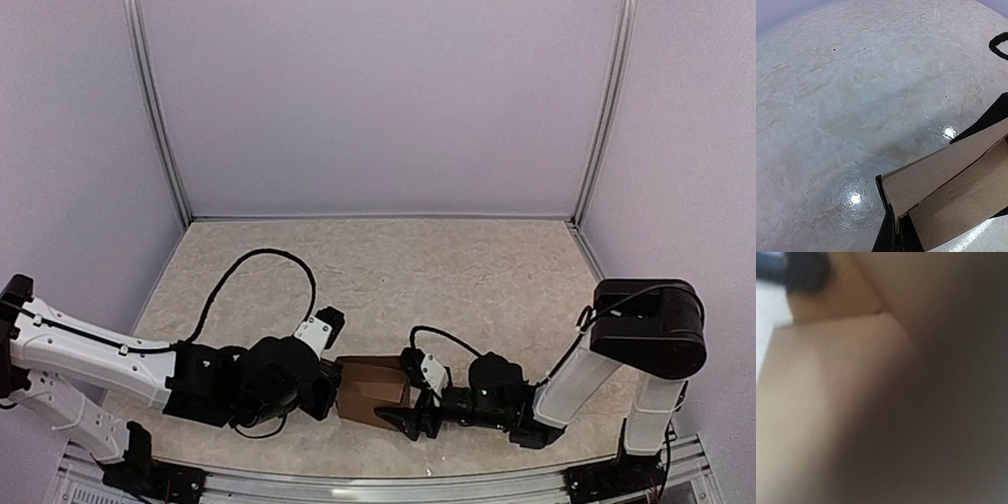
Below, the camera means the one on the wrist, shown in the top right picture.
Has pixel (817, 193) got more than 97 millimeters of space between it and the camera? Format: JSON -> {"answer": true}
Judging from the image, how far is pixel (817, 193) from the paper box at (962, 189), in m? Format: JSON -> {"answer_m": 0.175}
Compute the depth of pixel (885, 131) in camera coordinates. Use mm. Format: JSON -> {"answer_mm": 254}
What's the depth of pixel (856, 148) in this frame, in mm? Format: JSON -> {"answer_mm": 243}
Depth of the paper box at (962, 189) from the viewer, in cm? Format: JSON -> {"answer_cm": 11.4}
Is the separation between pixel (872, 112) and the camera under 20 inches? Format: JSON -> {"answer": true}
